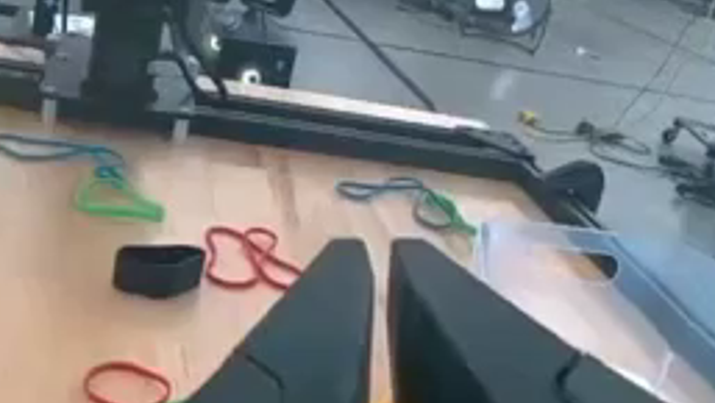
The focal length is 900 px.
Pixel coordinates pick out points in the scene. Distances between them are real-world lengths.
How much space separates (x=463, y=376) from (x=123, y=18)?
0.663 metres

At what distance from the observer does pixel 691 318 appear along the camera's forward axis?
0.610 meters

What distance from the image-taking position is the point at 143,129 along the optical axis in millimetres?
751

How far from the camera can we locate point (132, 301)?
491mm

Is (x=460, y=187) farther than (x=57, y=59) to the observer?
Yes

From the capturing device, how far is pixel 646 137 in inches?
146.00

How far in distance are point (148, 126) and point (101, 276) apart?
0.265m

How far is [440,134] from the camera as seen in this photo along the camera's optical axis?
848 mm

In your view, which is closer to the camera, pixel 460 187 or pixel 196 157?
pixel 196 157

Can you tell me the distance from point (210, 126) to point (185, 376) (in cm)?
36.6

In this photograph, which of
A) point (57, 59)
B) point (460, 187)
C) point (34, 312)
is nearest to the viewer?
point (34, 312)

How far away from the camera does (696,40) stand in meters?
4.248

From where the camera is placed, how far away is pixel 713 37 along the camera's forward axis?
4243mm

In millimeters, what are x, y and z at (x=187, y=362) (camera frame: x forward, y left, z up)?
(450, 85, -80)

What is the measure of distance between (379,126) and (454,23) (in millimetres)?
3692

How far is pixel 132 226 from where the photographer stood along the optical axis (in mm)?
582

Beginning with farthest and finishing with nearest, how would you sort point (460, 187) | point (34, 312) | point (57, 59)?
point (460, 187) → point (57, 59) → point (34, 312)

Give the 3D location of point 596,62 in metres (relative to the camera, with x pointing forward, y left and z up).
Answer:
(4.249, -1.098, 0.649)

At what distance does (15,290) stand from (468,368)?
0.440 metres

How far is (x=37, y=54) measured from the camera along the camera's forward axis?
2.494 feet

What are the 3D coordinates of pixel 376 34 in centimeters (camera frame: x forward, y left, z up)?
(396.7, -7.9, 73.7)
